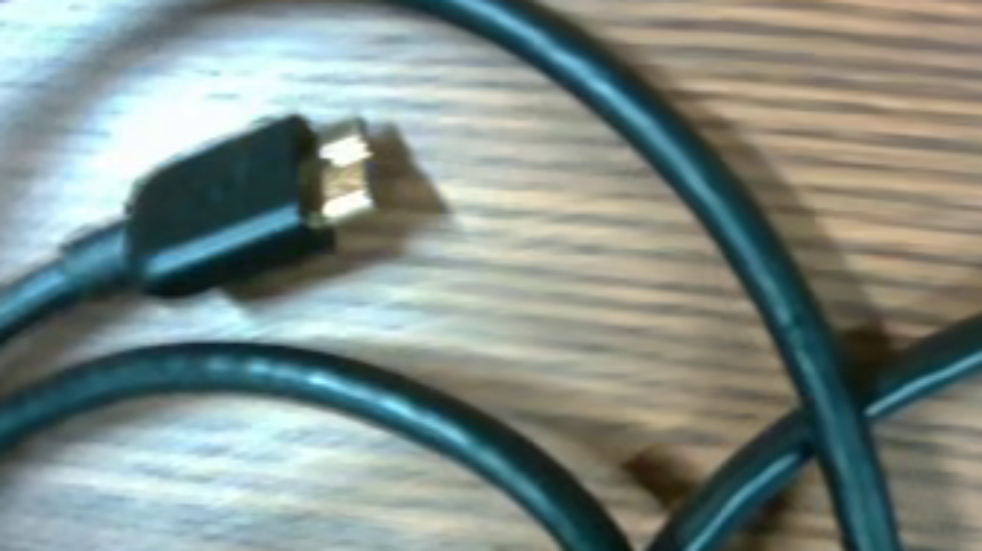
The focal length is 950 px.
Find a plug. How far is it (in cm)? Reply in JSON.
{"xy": [238, 212], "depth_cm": 9.5}
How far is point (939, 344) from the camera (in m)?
0.10
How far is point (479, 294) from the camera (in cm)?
10.5
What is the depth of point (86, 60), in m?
0.11
